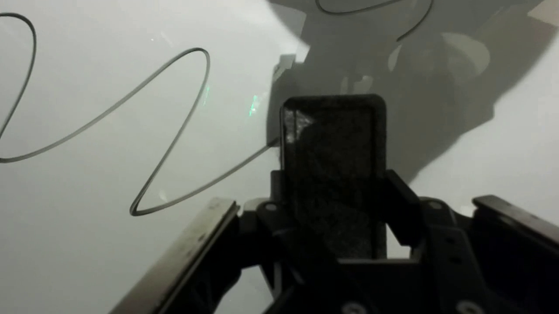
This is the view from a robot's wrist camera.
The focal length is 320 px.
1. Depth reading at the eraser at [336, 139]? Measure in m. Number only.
0.145
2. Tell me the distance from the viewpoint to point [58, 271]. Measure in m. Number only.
0.260
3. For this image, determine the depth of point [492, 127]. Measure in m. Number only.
0.255
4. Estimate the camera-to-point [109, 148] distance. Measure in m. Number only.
0.246
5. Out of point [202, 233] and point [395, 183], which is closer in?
point [202, 233]
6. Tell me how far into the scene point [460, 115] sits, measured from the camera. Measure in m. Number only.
0.254
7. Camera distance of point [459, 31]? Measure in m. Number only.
0.248
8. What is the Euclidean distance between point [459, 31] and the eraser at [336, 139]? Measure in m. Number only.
0.177
